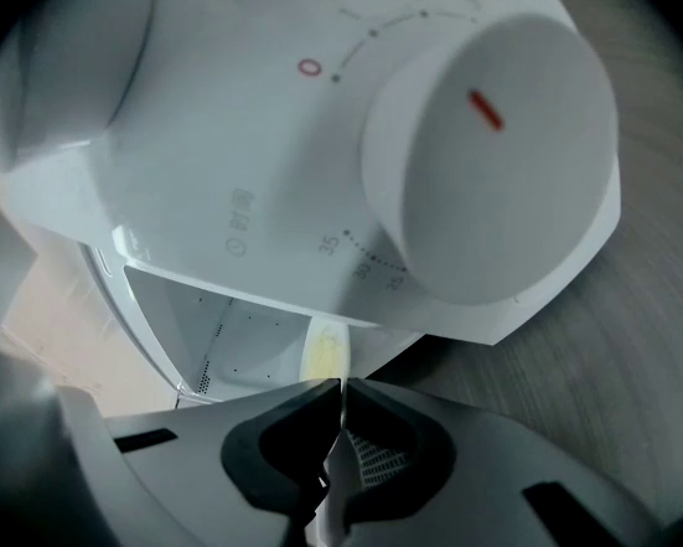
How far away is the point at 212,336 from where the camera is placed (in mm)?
307

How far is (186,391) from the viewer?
21.5cm

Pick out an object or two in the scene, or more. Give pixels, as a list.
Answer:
- big white round dial knob (496, 160)

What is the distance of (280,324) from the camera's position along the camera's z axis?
42.0 cm

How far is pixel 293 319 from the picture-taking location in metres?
0.438

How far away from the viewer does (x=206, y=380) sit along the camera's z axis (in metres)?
0.254

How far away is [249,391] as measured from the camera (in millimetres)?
283

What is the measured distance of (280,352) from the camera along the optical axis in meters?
0.377

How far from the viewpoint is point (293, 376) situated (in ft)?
1.098
